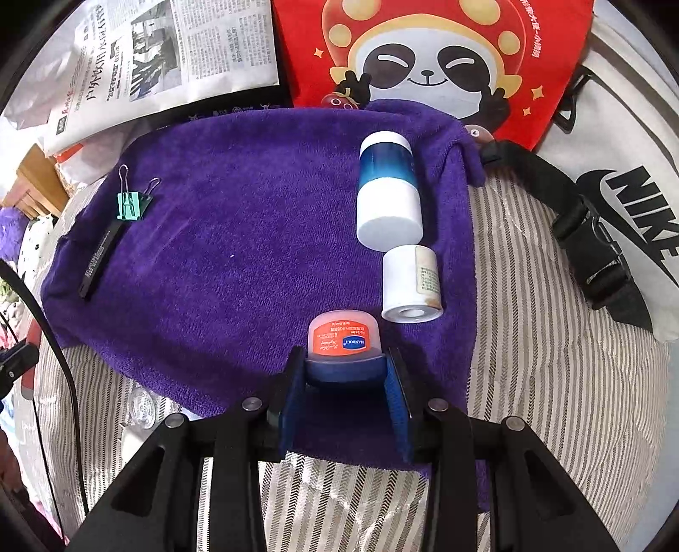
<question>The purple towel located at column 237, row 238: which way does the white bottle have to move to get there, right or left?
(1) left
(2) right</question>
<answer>(1) left</answer>
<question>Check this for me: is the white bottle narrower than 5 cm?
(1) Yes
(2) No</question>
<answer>(1) Yes</answer>
